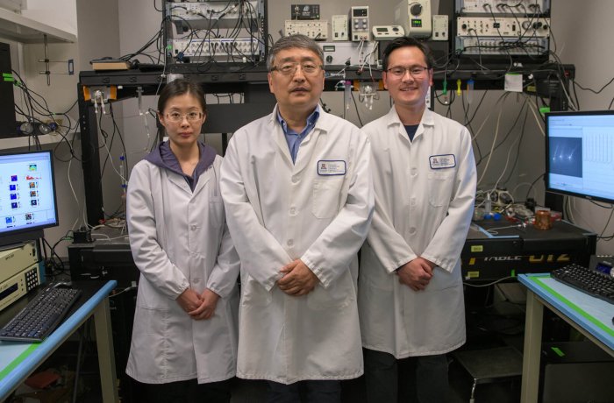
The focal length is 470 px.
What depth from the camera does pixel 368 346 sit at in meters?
1.76

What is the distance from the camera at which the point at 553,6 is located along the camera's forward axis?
291 centimetres

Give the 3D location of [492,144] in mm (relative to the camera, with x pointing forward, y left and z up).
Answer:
(3303, -1300, 396)

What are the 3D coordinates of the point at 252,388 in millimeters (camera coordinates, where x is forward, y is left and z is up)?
(2344, 273, -931)

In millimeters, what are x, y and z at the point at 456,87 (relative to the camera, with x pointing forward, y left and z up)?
(2559, -812, 621)

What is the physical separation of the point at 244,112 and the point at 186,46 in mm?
475

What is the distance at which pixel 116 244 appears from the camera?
6.72 feet

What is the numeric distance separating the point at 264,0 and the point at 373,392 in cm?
191

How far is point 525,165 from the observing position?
3.27 meters

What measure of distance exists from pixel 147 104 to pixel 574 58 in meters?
2.78

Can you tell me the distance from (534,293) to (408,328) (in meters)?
0.51

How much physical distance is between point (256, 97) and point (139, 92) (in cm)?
59

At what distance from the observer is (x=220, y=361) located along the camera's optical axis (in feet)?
5.52

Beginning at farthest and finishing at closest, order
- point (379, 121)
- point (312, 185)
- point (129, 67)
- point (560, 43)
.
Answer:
point (560, 43), point (129, 67), point (379, 121), point (312, 185)

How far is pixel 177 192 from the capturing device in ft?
5.47

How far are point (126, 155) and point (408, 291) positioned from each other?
2.45 m

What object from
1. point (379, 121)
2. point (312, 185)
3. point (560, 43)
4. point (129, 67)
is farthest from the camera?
point (560, 43)

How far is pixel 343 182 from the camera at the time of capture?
1.56 metres

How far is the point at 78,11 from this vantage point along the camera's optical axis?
2729 mm

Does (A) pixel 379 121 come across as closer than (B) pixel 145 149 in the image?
Yes

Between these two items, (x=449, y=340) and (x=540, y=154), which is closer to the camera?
(x=449, y=340)

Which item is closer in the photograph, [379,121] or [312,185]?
[312,185]

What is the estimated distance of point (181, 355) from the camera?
168 centimetres
